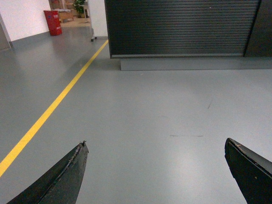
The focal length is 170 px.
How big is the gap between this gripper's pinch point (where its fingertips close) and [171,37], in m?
1.686

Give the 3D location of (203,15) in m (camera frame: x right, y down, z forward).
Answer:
(0.560, -0.811, 1.524)

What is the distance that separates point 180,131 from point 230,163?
0.937m

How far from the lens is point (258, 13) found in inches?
59.58

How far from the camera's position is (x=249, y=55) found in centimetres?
169.9

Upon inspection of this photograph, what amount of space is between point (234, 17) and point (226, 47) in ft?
0.856

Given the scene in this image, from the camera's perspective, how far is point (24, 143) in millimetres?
923

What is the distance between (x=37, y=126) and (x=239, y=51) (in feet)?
6.108

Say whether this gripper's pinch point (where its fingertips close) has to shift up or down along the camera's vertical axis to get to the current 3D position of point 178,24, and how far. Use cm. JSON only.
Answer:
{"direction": "up", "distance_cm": 76.8}

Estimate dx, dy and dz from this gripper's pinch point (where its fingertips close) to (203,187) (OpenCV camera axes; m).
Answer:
(0.254, 0.324, 0.607)

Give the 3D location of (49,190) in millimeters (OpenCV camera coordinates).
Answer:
(-35, 33, 66)

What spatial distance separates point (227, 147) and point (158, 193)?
2.237ft

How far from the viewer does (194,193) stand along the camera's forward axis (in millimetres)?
688

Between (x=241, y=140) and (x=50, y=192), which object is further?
(x=241, y=140)

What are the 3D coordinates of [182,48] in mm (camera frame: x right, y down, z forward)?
(408, -559, 1671)

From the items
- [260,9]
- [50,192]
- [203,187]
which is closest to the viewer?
[50,192]

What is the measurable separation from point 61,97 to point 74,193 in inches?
55.01

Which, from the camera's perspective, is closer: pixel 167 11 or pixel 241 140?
pixel 241 140

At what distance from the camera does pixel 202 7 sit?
1.493 meters

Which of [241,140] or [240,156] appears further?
[241,140]

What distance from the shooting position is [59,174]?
73 mm

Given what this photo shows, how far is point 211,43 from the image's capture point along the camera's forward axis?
164.8 cm

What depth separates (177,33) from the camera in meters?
1.604

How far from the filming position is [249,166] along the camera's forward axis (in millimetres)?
78

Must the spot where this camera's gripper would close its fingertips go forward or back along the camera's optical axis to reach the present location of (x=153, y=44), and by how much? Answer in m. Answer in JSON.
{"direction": "forward", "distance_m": 1.555}

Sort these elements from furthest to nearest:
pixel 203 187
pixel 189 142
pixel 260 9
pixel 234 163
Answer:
1. pixel 260 9
2. pixel 189 142
3. pixel 203 187
4. pixel 234 163

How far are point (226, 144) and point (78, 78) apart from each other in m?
1.736
